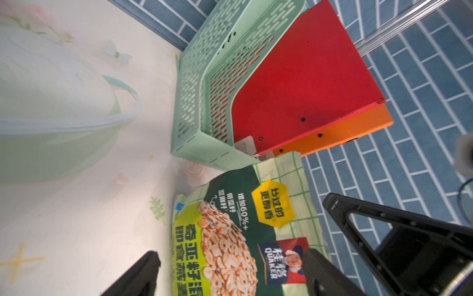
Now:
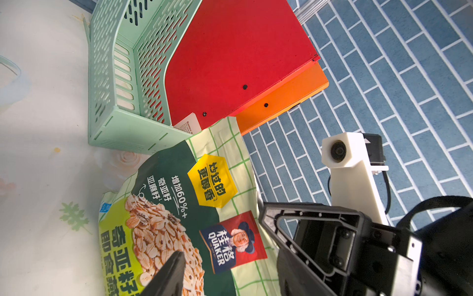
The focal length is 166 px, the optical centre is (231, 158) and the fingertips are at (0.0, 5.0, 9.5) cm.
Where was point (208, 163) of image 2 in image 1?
[271, 187]
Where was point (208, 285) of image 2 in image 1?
[259, 292]
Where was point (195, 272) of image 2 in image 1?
[250, 279]
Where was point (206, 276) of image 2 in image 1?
[258, 285]
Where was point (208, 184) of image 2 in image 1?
[269, 205]
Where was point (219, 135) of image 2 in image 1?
[283, 166]
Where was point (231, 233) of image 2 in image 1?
[286, 253]
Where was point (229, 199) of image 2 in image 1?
[287, 223]
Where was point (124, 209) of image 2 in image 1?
[197, 211]
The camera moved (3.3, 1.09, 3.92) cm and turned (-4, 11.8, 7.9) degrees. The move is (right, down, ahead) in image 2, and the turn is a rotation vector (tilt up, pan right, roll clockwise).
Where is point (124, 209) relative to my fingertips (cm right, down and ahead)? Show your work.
Same point in image 1: (197, 211)
Lens distortion: small
Without the rotation = (197, 211) rotated by (4, -11.8, -7.9) degrees = (168, 208)
Parallax in x = 168 - 124 = 44 px
Pixels from centre = 168 - 231 = -63 px
Depth = (focal length · move right - pixels from centre · move ahead) / parallax = (166 · 3.3 - (-63) · 3.92) / 44 = (547.8 - (-246.96)) / 44 = 794.76 / 44 = 18.1 cm
Right of the camera ≈ -11.6 cm
Down from the camera ≈ 5.2 cm
From the fingertips = (right, down, depth) - fingertips = (-11.6, 5.2, 18.1) - (0.0, 5.0, 9.5) = (-11.6, 0.2, 8.6) cm
Between the fingers? no
